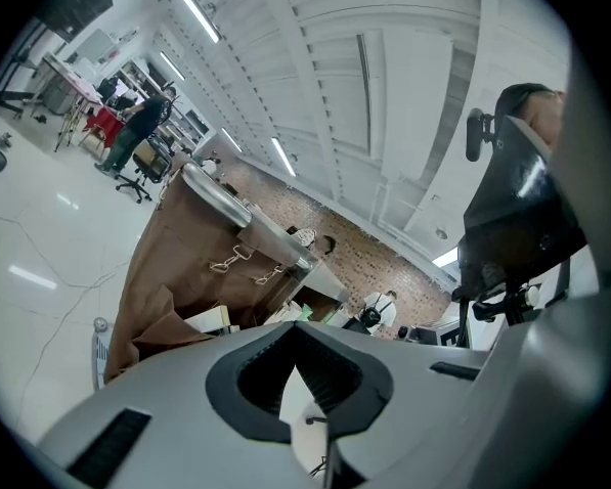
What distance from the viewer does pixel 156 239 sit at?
0.193 metres

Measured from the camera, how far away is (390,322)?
5.269 ft

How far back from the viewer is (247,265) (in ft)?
0.994

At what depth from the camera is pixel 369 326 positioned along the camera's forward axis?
166.8 cm

